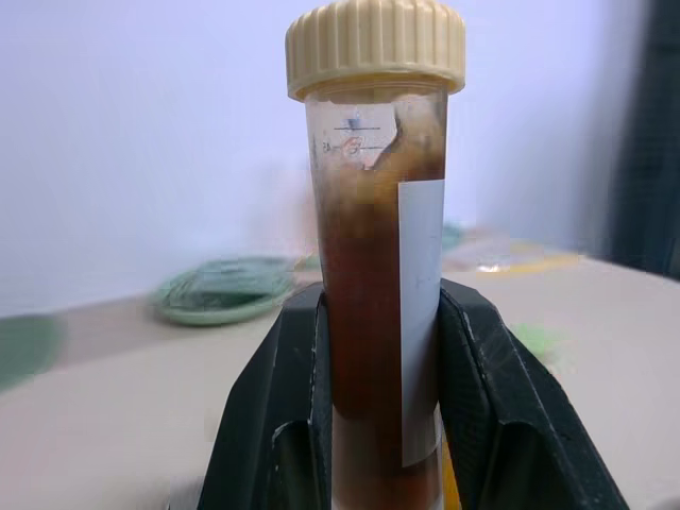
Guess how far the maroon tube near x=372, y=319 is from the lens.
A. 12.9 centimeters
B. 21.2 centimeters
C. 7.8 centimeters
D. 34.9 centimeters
C.
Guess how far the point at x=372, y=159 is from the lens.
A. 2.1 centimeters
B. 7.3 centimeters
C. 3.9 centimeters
B.
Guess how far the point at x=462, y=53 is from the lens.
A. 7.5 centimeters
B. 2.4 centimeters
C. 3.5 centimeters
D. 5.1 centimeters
A.
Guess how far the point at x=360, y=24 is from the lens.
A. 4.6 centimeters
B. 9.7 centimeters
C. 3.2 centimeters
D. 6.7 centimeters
D.
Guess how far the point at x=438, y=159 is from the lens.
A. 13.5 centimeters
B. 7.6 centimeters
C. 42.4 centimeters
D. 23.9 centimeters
B.
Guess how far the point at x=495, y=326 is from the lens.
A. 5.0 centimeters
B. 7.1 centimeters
B.
